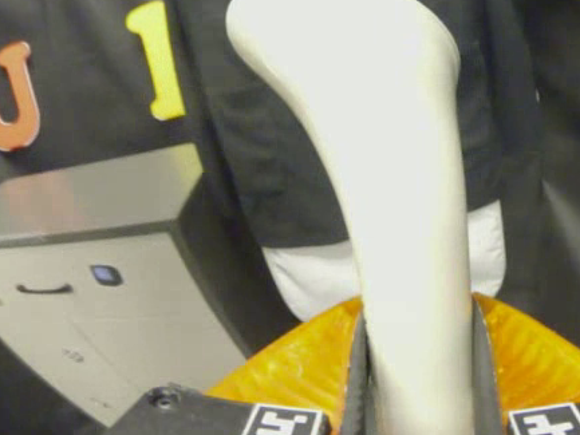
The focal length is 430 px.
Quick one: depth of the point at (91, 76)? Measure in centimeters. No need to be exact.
101 cm

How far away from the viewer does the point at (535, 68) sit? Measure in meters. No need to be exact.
0.76 m

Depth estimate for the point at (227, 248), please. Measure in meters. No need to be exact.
0.65 m

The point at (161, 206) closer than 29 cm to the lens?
No

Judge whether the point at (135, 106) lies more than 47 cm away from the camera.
Yes

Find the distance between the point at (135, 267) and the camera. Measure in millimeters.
540 mm

